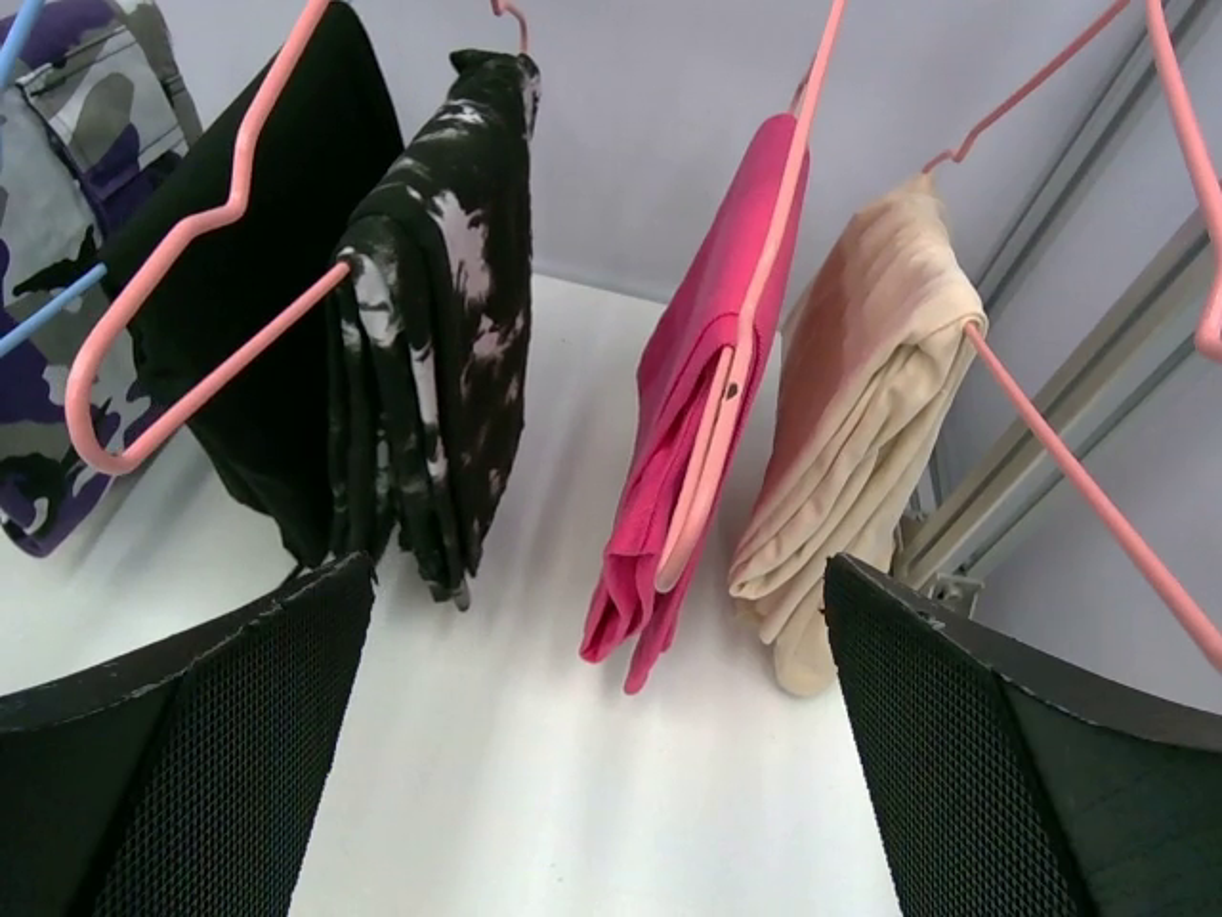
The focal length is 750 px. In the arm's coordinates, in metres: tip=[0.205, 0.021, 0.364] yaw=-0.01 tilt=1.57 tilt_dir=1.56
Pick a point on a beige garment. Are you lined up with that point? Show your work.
Beige garment: at (860, 440)
Where the gripper would land if lowered straight down: (506, 901)
Error right in the image ≈ 0.135 m
Error up in the image ≈ 0.143 m
Image right, in the arm's axes = (cos(yaw), sin(yaw)) = (cos(-0.01), sin(-0.01)) = (1.000, -0.010)
Image up, in the arm's axes = (-sin(yaw), cos(yaw)) = (0.010, 1.000)
Move = error right × image right + error up × image up = 0.135 × (1.000, -0.010) + 0.143 × (0.010, 1.000) = (0.136, 0.142) m
Goal = tip + move = (0.205, 0.021) + (0.136, 0.142) = (0.341, 0.163) m
Distance to move = √(0.136² + 0.142²) = 0.197 m
Lined up (within 0.02 m)? 0.197 ≥ 0.02, so no
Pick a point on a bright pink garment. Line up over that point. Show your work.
Bright pink garment: at (697, 402)
Where the gripper would land if lowered straight down: (506, 901)
Error right in the image ≈ 0.051 m
Error up in the image ≈ 0.127 m
Image right, in the arm's axes = (cos(yaw), sin(yaw)) = (cos(-0.01), sin(-0.01)) = (1.000, -0.010)
Image up, in the arm's axes = (-sin(yaw), cos(yaw)) = (0.010, 1.000)
Move = error right × image right + error up × image up = 0.051 × (1.000, -0.010) + 0.127 × (0.010, 1.000) = (0.052, 0.126) m
Goal = tip + move = (0.205, 0.021) + (0.052, 0.126) = (0.257, 0.147) m
Distance to move = √(0.052² + 0.126²) = 0.136 m
Lined up before the move (within 0.02 m)? 0.136 ≥ 0.02, so no
